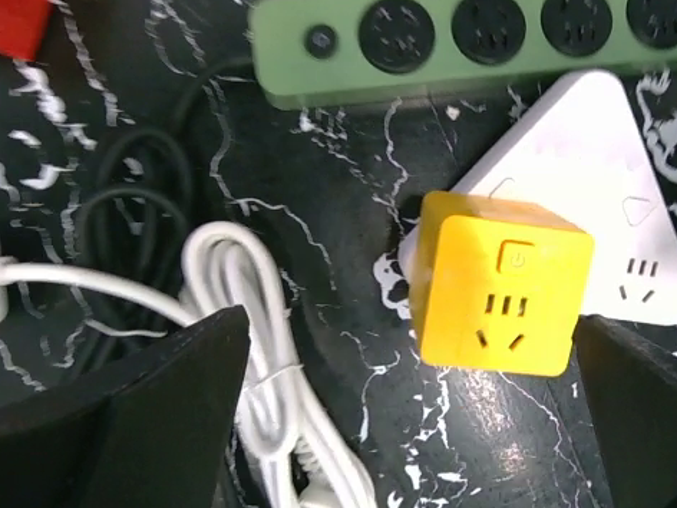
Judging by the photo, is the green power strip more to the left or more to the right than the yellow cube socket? left
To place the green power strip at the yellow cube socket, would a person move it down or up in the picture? down
